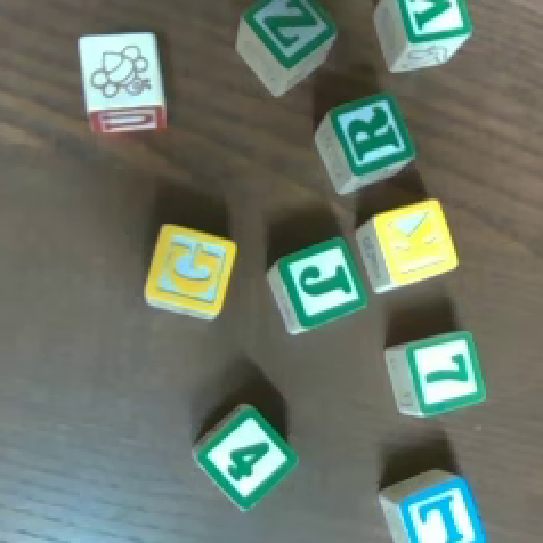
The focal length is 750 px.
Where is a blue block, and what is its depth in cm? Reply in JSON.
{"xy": [434, 516], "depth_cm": 29.7}
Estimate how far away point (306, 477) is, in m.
0.32
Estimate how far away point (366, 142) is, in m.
0.30
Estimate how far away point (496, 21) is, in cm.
35.1
